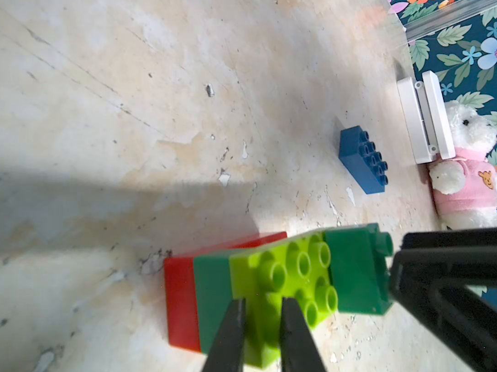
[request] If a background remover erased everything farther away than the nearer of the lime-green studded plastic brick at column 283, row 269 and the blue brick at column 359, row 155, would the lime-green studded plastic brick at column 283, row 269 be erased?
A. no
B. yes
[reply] A
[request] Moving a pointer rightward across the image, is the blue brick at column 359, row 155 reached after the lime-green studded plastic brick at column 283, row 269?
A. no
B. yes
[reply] B
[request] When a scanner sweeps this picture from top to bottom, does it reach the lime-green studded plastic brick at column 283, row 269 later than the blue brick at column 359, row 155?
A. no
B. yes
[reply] B
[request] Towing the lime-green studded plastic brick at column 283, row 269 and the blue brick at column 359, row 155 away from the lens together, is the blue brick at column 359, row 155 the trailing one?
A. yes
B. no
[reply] B
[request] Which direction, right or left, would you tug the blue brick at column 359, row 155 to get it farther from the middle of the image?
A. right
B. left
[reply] A
